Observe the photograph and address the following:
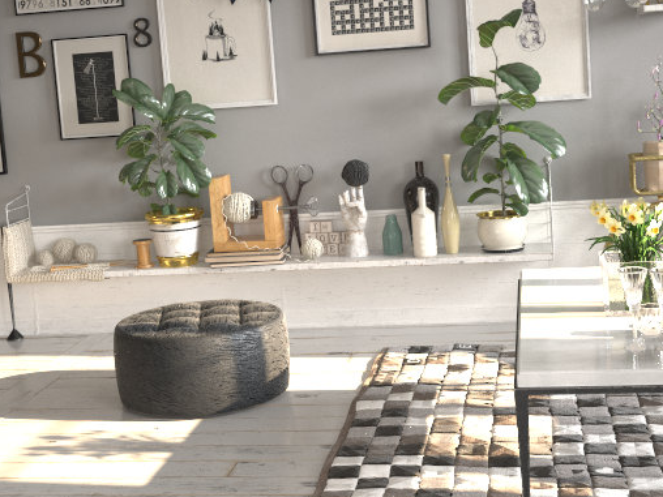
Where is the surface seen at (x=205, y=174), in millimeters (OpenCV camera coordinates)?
(-620, -367, 5665)

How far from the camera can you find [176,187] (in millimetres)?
5618

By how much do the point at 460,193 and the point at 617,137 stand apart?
813mm

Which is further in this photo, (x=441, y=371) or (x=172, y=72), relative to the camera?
(x=172, y=72)

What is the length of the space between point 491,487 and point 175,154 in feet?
8.97

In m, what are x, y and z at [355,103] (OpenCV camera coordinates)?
(0.12, -0.73, 5.79)

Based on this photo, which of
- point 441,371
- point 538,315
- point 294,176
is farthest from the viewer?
point 294,176

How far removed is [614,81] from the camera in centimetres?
556

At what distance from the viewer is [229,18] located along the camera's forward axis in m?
5.80

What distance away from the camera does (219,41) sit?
5823mm

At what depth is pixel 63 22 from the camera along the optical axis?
5.97 m

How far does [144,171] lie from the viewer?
556cm

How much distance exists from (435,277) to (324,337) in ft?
2.11

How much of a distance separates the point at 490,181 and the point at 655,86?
0.91m

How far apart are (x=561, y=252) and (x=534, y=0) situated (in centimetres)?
124

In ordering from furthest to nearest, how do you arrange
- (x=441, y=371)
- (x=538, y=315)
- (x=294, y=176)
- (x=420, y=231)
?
(x=294, y=176), (x=420, y=231), (x=441, y=371), (x=538, y=315)

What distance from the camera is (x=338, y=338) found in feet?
18.8

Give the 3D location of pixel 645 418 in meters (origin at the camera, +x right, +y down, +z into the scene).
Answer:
(1.13, 0.61, 4.19)

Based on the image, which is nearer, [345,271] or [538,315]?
[538,315]

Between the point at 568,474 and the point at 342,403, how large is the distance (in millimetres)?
1205

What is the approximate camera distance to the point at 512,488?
3.60 meters

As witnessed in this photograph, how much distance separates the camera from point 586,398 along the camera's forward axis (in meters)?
4.46

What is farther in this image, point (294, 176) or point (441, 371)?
point (294, 176)
